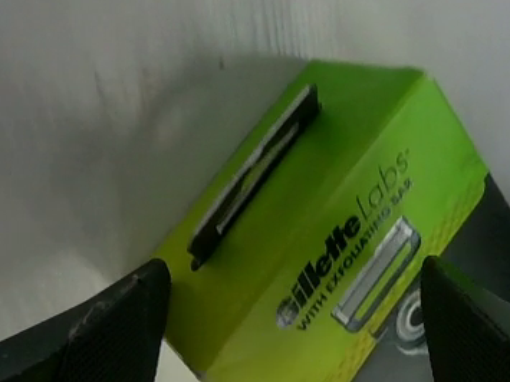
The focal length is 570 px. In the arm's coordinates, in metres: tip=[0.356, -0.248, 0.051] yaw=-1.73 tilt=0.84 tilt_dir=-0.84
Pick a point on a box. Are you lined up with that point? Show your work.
Box: pixel (359, 180)
Where the gripper would land if lowered vertically: (289, 270)
Offset right in the image ≈ 0.014 m
Offset up in the image ≈ 0.025 m
Image right, in the arm's axes = (cos(yaw), sin(yaw)) = (cos(-1.73), sin(-1.73)) = (-0.159, -0.987)
Image up, in the arm's axes = (-sin(yaw), cos(yaw)) = (0.987, -0.159)
Move = offset right · image right + offset up · image up = 0.014 · (-0.159, -0.987) + 0.025 · (0.987, -0.159) = (0.022, -0.018) m
Goal = tip + move = (0.356, -0.248) + (0.022, -0.018) = (0.378, -0.266) m
Length of the move = √(0.022² + (-0.018)²) = 0.028 m
Lined up (within 0.02 m)? 0.028 ≥ 0.02, so no
